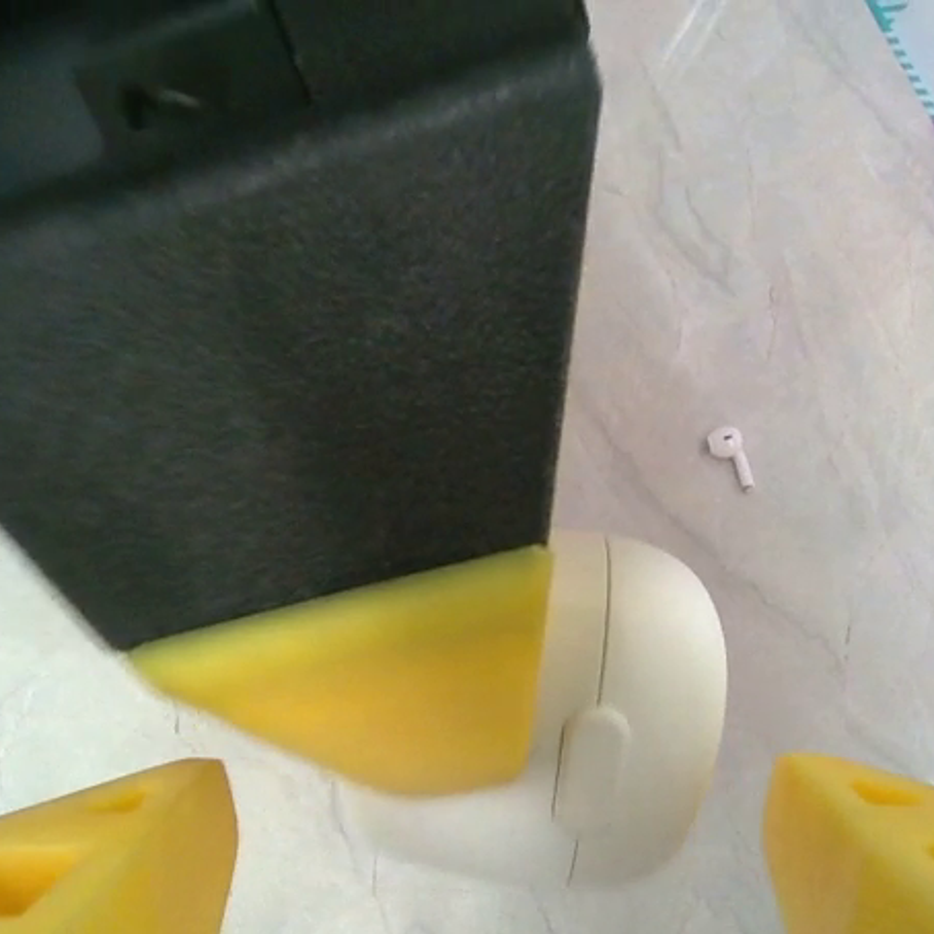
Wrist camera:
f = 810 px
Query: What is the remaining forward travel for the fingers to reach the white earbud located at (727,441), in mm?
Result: 295 mm.
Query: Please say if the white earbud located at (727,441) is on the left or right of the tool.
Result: Right.
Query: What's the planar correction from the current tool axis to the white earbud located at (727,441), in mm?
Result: Right: 113 mm, down: 76 mm.
